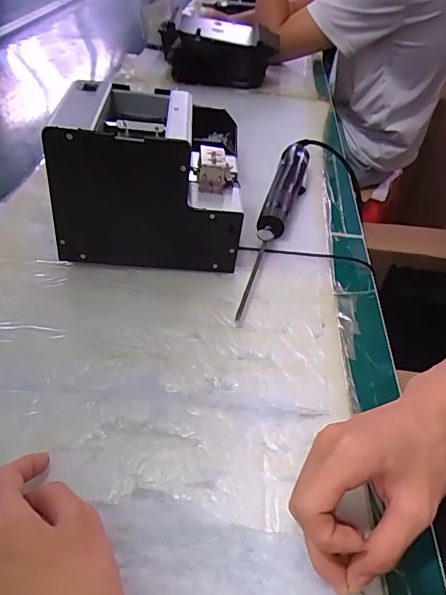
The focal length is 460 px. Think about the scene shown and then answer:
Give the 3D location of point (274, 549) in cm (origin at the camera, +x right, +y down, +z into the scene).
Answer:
(3.2, 15.7, 28.8)

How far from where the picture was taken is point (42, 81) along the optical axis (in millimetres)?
1510

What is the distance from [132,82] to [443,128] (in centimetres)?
127.9

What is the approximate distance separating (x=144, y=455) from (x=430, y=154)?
5.806 ft

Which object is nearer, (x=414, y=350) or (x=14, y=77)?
(x=414, y=350)

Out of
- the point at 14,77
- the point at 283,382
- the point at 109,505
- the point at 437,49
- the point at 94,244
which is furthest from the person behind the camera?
the point at 14,77

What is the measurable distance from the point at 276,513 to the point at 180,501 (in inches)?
2.50

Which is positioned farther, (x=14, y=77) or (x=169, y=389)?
(x=14, y=77)

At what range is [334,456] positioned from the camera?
9.83 inches

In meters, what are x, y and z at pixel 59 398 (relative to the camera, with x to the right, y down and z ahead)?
(-0.126, 0.078, 0.356)

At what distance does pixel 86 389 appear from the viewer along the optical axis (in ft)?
1.19

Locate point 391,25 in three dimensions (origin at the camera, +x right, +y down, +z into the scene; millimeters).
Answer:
(363, -584, 994)

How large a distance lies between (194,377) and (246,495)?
0.345ft

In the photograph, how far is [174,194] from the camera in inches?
16.85

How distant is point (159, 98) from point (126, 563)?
16.41 inches

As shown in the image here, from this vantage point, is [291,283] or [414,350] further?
[414,350]

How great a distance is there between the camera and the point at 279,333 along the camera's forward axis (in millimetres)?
429

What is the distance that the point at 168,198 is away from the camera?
0.43 metres

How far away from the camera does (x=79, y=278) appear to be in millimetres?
464

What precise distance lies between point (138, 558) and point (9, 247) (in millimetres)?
346

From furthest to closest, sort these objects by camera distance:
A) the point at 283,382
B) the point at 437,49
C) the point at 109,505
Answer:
the point at 437,49
the point at 283,382
the point at 109,505

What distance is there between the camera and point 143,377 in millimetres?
378

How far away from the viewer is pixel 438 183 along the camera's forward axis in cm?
181.4
